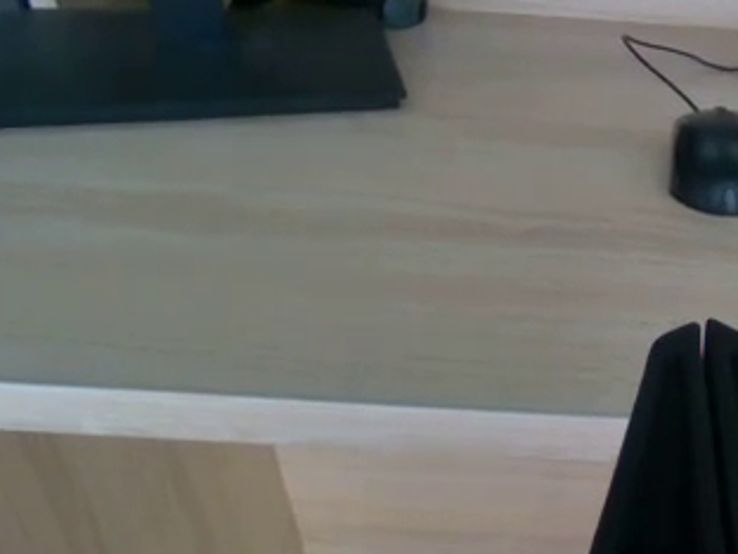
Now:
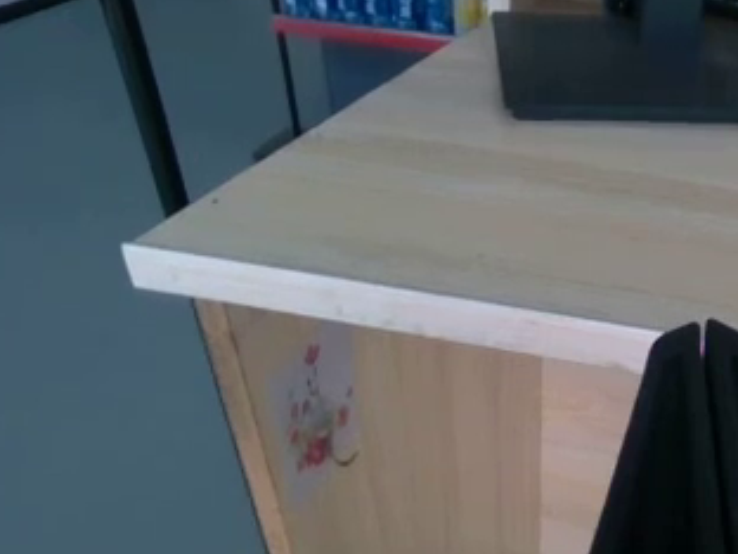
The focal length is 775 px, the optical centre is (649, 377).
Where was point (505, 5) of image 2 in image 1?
[50, 2]
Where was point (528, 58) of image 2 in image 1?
[15, 62]
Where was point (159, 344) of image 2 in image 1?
out of view
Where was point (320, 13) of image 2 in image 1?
hidden
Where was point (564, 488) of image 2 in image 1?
[322, 501]
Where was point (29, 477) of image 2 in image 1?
out of view
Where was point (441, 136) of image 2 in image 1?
out of view
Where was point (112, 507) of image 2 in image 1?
out of view
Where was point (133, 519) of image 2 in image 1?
out of view
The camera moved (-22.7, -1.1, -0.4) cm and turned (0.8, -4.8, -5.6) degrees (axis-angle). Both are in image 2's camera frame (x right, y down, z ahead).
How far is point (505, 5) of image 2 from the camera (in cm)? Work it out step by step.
In image 1: (50, 2)
Lens distortion: too large to triangulate
Depth ≈ 54.9 cm
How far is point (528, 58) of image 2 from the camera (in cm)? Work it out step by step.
In image 1: (15, 62)
Lens distortion: too large to triangulate
Depth ≈ 46.0 cm
